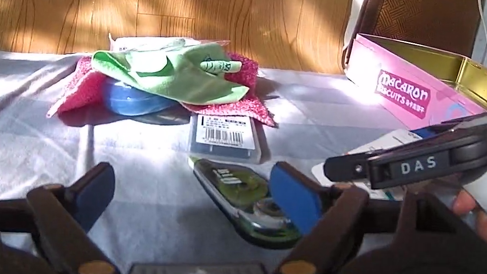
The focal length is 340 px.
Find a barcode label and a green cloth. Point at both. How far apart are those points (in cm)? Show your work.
Barcode label: pixel (233, 132), depth: about 27.6 cm
Green cloth: pixel (172, 72), depth: about 27.1 cm
Difference across the image: about 6.9 cm
Depth difference = 27.6 - 27.1 = 0.5 cm
Straight-line distance = sqrt(difference across the image^2 + depth difference^2) = sqrt(6.9^2 + 0.5^2) = 6.9 cm
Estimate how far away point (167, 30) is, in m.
0.512
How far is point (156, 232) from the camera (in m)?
0.179
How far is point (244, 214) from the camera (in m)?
0.188
